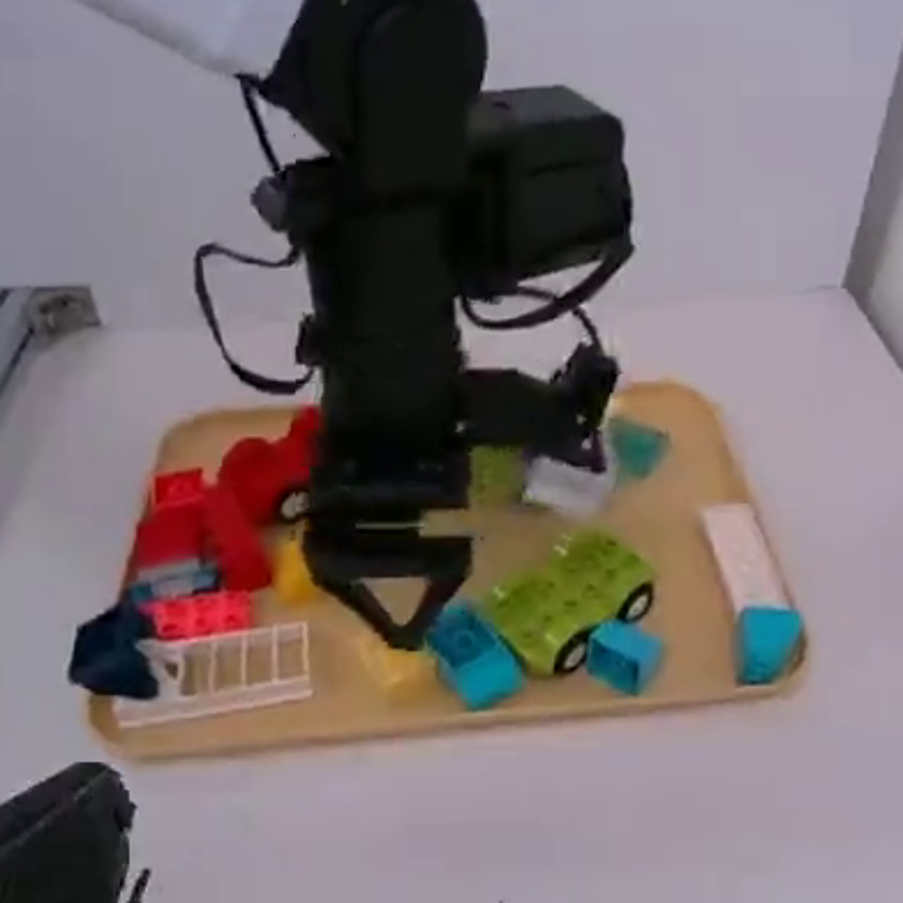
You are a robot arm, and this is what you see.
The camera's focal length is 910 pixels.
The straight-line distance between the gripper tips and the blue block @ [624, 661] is 37.8 cm.
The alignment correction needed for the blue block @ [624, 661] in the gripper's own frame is 3.2 cm right and 21.6 cm down.
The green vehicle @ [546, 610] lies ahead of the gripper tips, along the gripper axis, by 33.6 cm.
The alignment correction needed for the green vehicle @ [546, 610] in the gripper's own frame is 0.8 cm left and 20.4 cm down.
